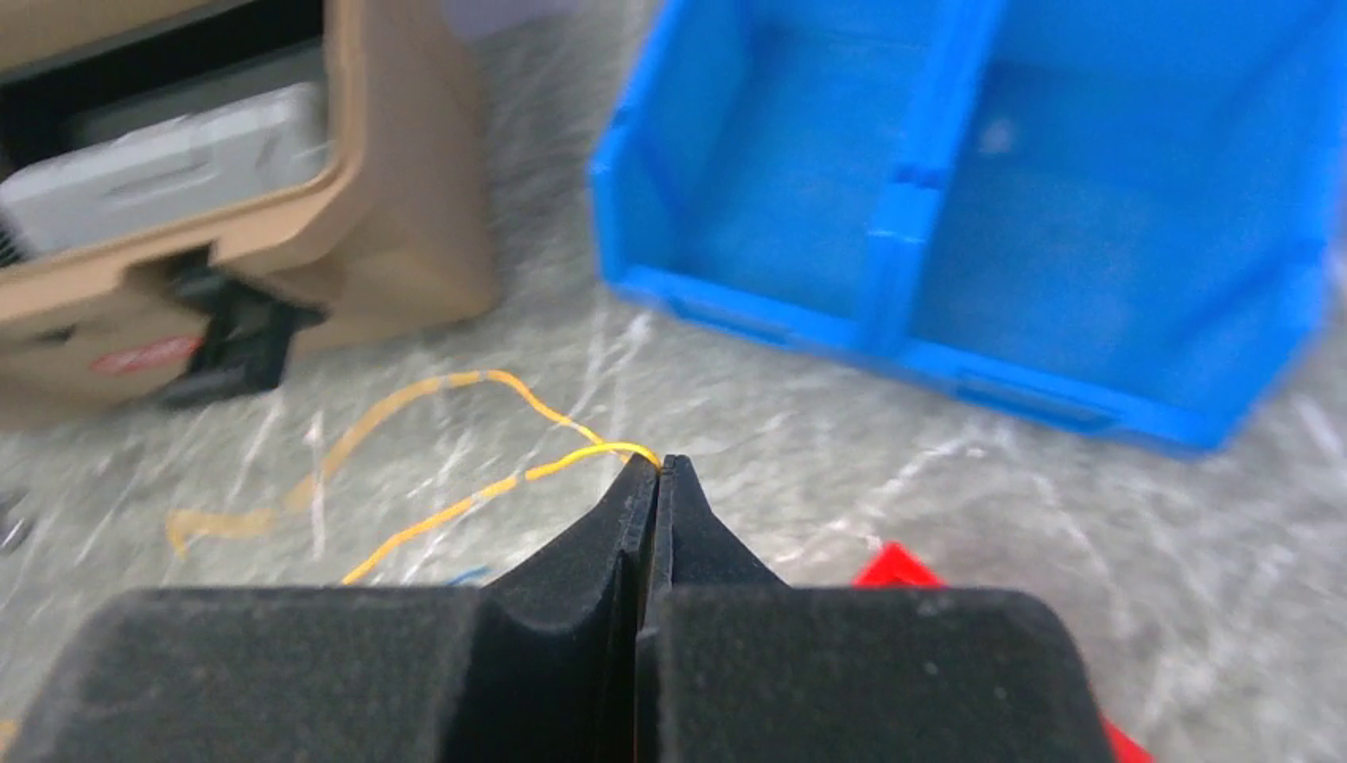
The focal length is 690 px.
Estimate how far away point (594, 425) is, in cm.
41.9
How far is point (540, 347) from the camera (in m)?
0.442
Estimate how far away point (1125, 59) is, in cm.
38.4
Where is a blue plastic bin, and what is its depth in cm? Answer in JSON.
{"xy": [798, 104], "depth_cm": 44.9}
